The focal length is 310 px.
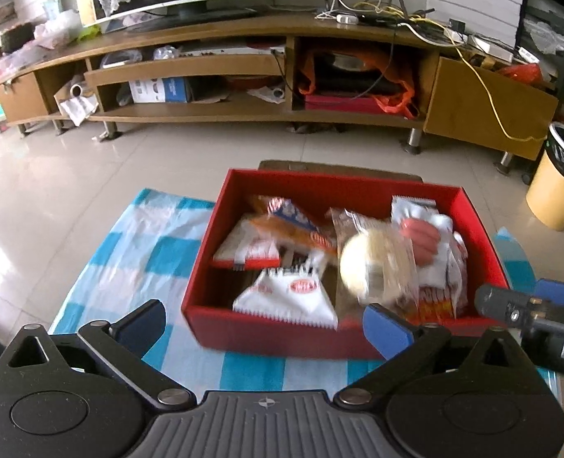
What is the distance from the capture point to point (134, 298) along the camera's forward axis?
0.29 metres

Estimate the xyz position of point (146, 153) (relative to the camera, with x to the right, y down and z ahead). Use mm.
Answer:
(-460, -261, 960)

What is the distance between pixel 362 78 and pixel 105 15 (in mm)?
972

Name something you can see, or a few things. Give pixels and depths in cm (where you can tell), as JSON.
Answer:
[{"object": "yellow waste bin", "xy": [560, 191]}, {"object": "long wooden television cabinet", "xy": [225, 63], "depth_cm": 74.1}, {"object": "clear wrapper", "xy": [374, 265]}, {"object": "open red cardboard box", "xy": [349, 191], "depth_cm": 34.2}, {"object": "blue-and-white checked plastic cloth", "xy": [135, 253], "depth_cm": 33.3}]

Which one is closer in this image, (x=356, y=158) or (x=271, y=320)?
(x=271, y=320)

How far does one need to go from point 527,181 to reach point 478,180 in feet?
0.81

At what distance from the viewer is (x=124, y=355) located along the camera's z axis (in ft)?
0.24

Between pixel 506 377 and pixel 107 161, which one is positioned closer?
pixel 506 377

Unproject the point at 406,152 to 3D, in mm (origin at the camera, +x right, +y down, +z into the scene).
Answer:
(414, -253, 943)

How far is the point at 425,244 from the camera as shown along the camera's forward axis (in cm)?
27.6

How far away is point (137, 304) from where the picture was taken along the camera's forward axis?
287 millimetres

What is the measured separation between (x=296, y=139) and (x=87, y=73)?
2.533 ft

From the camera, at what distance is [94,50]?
2.480 feet

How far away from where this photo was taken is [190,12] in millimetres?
880

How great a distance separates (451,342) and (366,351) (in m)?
0.17

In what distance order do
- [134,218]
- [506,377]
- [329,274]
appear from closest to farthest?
[506,377] → [329,274] → [134,218]

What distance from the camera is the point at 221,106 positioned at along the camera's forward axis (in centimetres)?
91.2

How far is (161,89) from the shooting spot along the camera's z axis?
91.1cm
